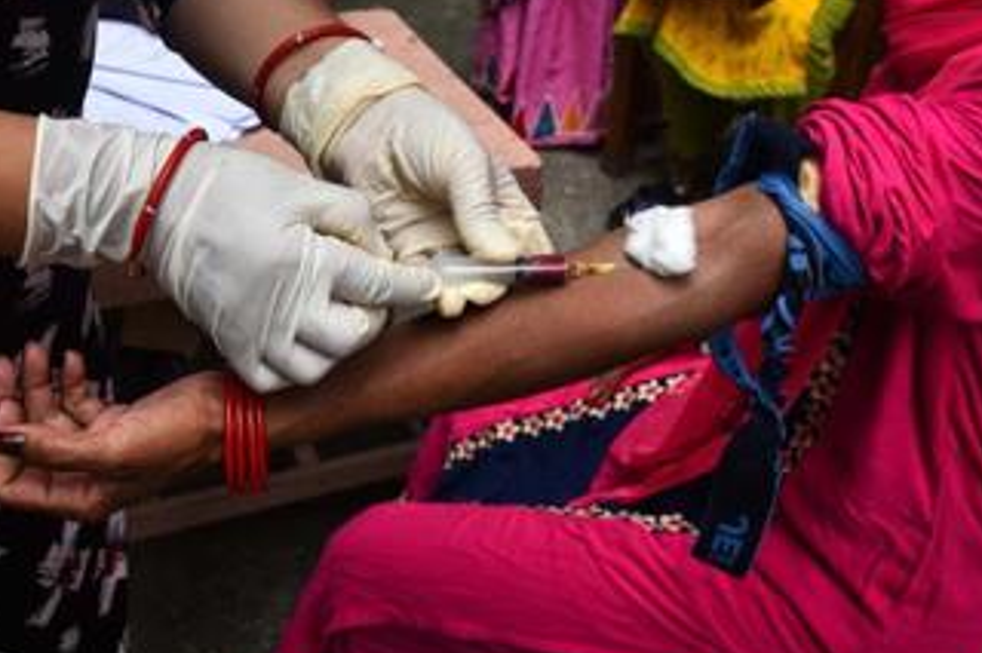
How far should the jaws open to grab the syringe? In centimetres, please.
1.2 cm
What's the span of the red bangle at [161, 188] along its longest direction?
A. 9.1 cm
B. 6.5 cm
B
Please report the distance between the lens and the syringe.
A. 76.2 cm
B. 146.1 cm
A
